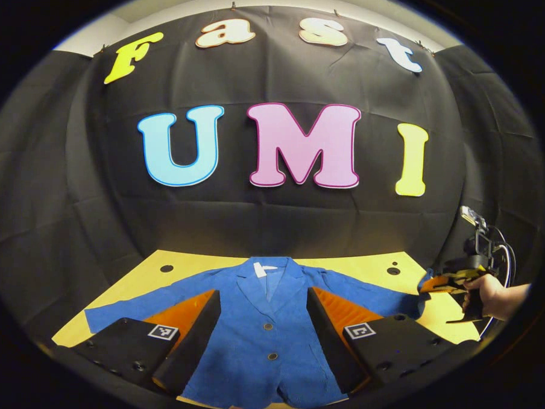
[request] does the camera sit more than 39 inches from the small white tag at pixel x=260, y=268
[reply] No.
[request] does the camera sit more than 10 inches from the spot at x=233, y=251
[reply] Yes.
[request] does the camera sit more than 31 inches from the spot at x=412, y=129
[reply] No.
